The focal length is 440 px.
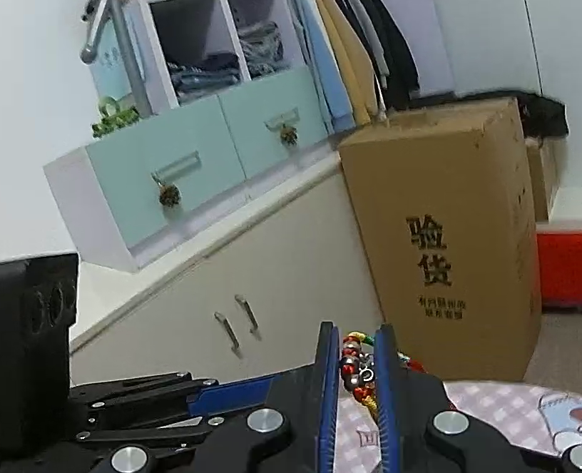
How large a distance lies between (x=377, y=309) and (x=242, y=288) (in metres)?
0.561

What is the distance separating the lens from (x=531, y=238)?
3.844 feet

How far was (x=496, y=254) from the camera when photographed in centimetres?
103.8

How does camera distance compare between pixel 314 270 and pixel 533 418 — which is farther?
pixel 314 270

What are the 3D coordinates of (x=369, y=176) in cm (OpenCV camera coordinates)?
(20.7, -16.0, 115.9)

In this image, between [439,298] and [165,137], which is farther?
[439,298]

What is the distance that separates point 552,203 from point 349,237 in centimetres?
76.0

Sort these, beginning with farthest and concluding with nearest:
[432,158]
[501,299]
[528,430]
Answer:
[501,299]
[432,158]
[528,430]

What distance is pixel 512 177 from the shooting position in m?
1.029

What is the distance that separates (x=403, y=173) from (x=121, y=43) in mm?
762

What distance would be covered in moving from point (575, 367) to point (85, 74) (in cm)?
175.8

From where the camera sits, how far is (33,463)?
13.2 cm

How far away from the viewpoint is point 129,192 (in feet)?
2.957

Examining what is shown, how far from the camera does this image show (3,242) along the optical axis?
1.025 meters

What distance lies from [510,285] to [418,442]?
1.132 meters

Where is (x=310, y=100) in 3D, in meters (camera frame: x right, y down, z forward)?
(0.052, -0.403, 1.274)

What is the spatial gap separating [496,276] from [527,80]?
2.643 feet

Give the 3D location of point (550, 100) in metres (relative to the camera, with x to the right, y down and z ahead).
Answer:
(0.828, -0.446, 1.201)

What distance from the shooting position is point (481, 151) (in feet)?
3.033

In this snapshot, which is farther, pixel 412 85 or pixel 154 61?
pixel 412 85

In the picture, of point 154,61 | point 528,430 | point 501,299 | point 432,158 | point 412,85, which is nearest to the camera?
point 528,430

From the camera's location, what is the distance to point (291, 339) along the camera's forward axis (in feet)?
3.653

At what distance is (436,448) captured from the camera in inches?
2.77
